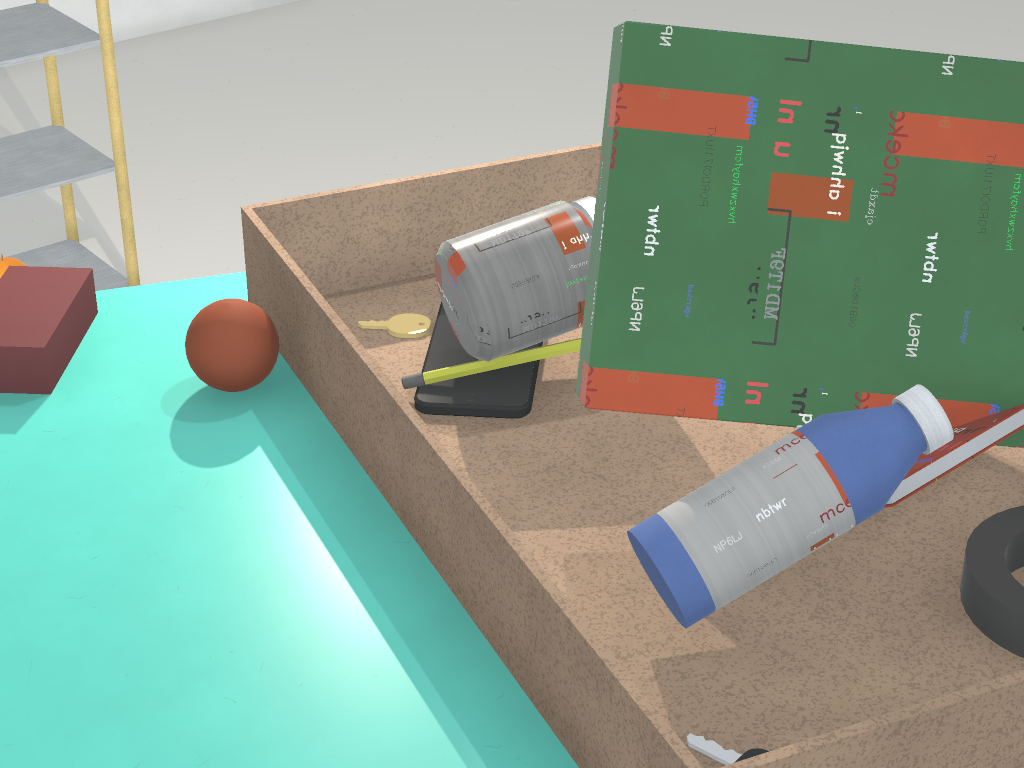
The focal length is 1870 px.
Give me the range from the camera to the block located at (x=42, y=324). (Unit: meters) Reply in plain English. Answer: 1.151 m from the camera.
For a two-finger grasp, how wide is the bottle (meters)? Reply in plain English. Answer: Somewhere near 0.050 m.
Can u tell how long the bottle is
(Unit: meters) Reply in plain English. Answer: I make the bottle about 0.153 m.
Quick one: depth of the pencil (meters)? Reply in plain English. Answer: Approximately 1.120 m.
